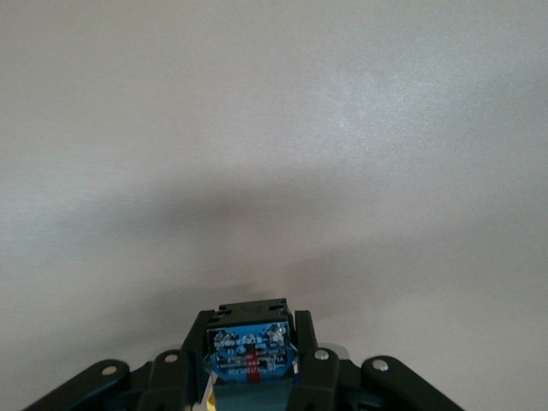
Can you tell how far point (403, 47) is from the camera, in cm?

From the viewpoint of this photo, point (403, 47) is 18.3 centimeters away.

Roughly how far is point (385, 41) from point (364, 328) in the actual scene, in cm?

distance from point (385, 41) to point (364, 328) is roughly 16.9 centimeters

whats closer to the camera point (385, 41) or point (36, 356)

Of point (385, 41) and point (36, 356), the camera is closer to point (385, 41).

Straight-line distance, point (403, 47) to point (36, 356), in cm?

In the real scene, point (403, 47) and point (36, 356) are separated by 29.8 centimeters, point to point.

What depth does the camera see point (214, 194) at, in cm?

In this image, the depth of point (214, 194) is roughly 19.8 centimeters.

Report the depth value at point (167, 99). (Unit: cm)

The camera sees point (167, 99) at a depth of 19.2 centimeters.

